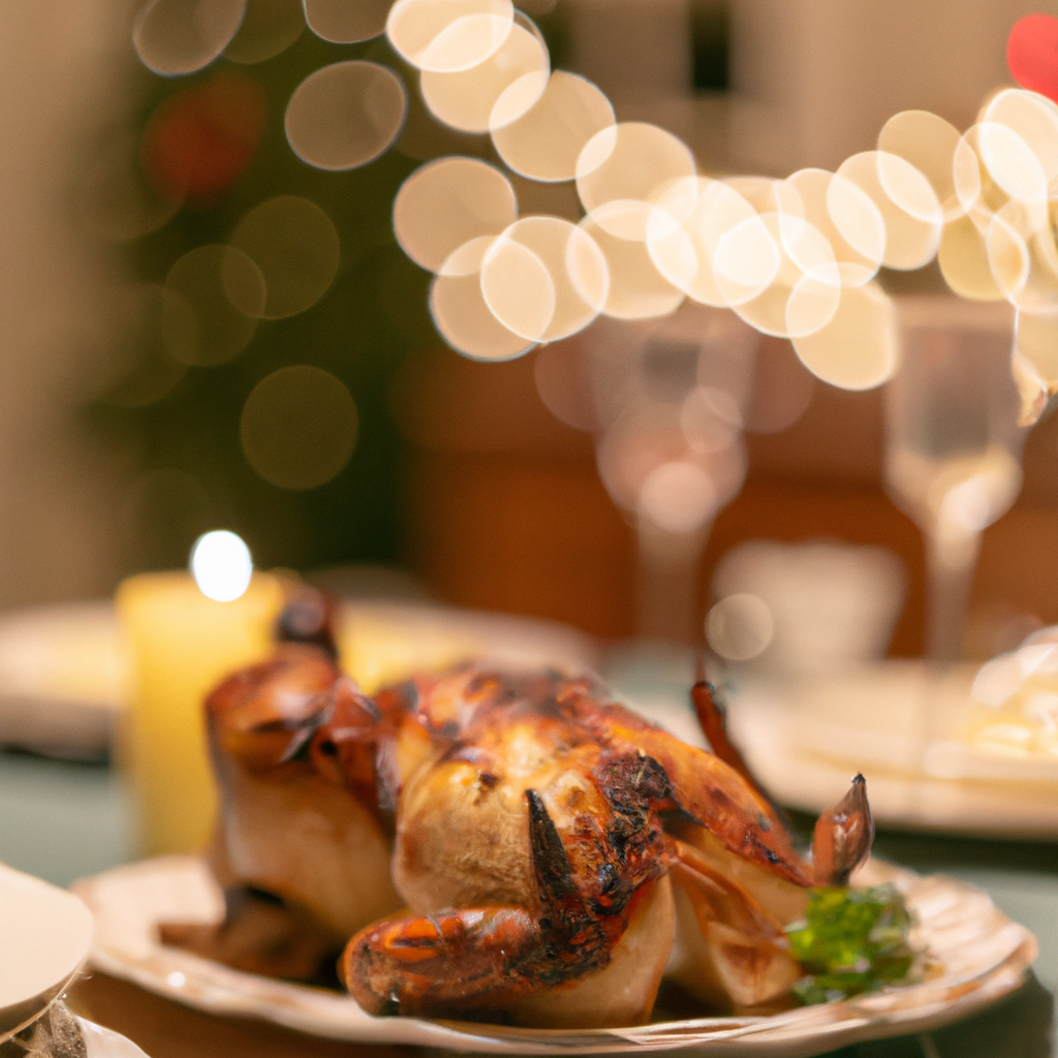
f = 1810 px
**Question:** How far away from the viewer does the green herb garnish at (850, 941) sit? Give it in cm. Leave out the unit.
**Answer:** 63.9

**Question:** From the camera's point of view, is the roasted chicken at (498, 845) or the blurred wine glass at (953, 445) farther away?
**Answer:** blurred wine glass

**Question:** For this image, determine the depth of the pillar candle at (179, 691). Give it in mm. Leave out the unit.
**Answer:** 867

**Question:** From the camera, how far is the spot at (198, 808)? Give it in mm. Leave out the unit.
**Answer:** 877

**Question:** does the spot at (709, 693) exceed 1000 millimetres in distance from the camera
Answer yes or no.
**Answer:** no

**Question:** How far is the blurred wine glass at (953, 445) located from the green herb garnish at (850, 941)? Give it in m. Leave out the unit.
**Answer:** 0.393

